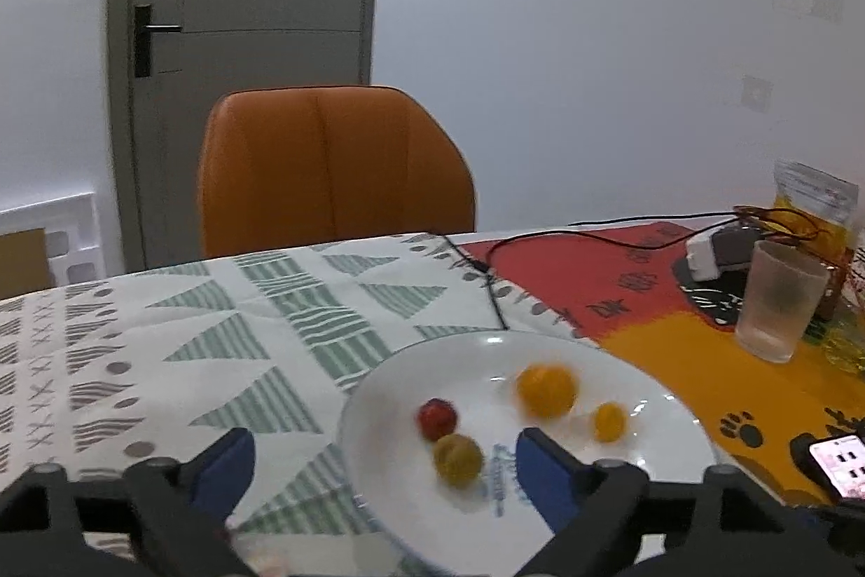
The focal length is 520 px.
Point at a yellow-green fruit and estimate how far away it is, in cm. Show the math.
Position in the image: (457, 456)
Edges: (439, 476), (474, 442)
Size in the image = sqrt((474 - 439)^2 + (476 - 442)^2) = 49 px
Real size: about 2.5 cm
Distance = focal length * real size / size in the image = 520 * 2.5 / 49 = 26.5 cm
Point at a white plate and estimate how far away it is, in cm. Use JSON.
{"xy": [464, 532], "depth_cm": 23.5}
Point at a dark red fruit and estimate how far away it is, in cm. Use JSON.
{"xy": [437, 418], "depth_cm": 28.7}
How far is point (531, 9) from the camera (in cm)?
98.9
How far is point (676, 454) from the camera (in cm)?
25.4
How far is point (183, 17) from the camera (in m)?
1.31
